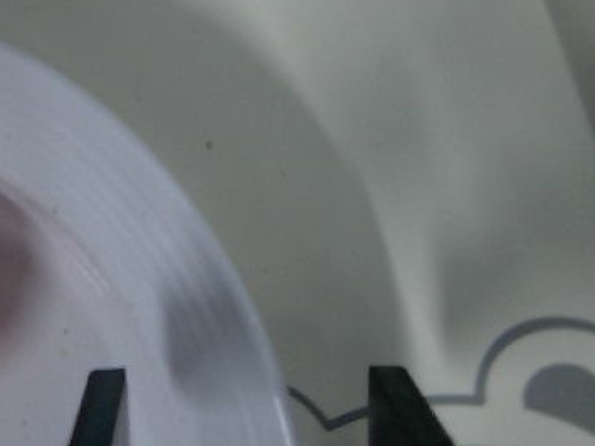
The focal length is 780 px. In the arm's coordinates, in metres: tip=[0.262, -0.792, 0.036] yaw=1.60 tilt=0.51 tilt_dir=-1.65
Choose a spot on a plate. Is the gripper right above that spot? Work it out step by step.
Plate: at (101, 271)
Going straight down, the gripper lands at: (268, 398)
Offset right in the picture ≈ -0.049 m
Offset up in the picture ≈ 0.021 m
Picture right, in the arm's axes = (cos(yaw), sin(yaw)) = (cos(1.60), sin(1.60)) = (-0.029, 1.000)
Picture up, in the arm's axes = (-sin(yaw), cos(yaw)) = (-1.000, -0.029)
Move = offset right × picture right + offset up × picture up = -0.049 × (-0.029, 1.000) + 0.021 × (-1.000, -0.029) = (-0.020, -0.050) m
New position = tip + move = (0.262, -0.792) + (-0.020, -0.050) = (0.242, -0.842) m
Distance to move = √((-0.020)² + (-0.050)²) = 0.054 m
Lined up (within 0.02 m)? 0.054 ≥ 0.02, so no
